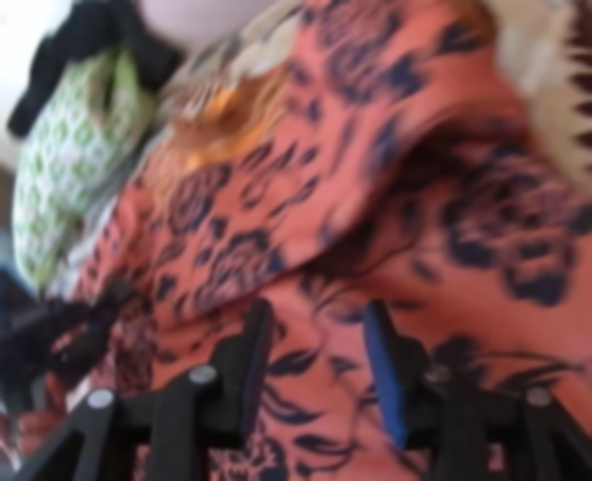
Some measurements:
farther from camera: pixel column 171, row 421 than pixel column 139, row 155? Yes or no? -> no
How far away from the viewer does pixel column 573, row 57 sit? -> 13.0 cm
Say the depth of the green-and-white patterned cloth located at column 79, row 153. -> 45.0 cm
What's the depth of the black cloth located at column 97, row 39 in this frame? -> 46.5 cm
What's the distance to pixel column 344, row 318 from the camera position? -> 15.6 cm
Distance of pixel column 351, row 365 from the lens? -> 14.8 cm
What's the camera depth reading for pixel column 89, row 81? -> 44.3 cm
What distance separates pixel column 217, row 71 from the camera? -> 44.5 cm
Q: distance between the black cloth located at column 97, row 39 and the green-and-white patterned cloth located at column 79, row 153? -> 22.0 cm
